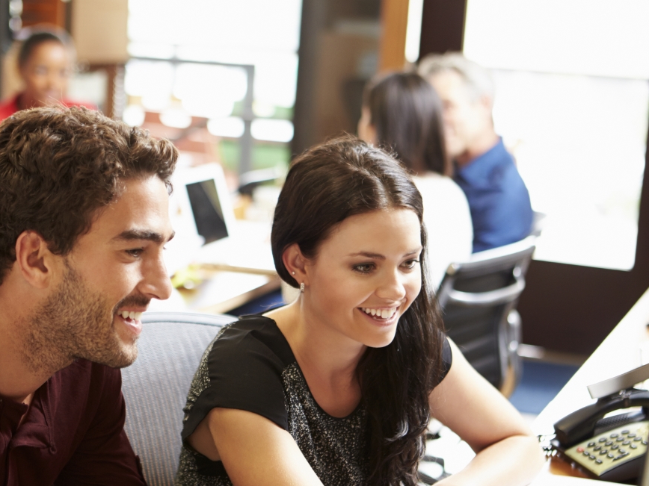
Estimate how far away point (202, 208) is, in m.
3.301
